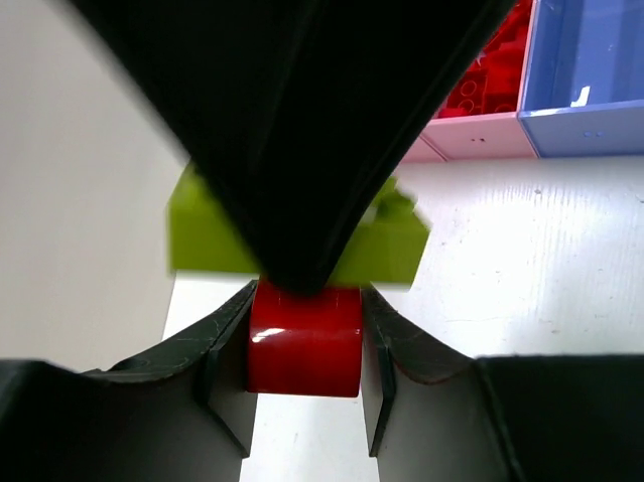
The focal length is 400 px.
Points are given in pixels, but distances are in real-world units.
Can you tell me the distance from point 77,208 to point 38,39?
0.182 meters

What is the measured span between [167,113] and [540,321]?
294 mm

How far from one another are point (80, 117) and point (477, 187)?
441 mm

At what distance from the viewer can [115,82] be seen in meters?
0.484

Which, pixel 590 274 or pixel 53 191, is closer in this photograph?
pixel 590 274

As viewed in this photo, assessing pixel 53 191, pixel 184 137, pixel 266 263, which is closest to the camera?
pixel 184 137

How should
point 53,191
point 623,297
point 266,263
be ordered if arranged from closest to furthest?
point 266,263 → point 623,297 → point 53,191

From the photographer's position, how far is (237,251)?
92 millimetres

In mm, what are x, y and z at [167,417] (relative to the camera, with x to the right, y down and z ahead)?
(-23, 26, 59)

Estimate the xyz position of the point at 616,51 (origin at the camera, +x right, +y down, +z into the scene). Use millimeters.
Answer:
(212, -137, 282)

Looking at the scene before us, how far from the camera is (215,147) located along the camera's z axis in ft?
0.232

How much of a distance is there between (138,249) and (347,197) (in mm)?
512

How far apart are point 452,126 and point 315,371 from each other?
228 mm

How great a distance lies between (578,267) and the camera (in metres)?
0.273

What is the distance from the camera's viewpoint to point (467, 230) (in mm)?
327

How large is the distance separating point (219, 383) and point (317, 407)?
1.070 ft

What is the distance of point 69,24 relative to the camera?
440 mm

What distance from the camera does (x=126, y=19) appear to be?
0.056 m

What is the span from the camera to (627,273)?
256 millimetres

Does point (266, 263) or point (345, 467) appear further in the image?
point (345, 467)

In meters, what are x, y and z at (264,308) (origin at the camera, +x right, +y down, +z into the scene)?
(-0.016, 0.019, 0.112)

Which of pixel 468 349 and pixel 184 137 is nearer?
pixel 184 137

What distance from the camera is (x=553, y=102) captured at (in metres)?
0.300
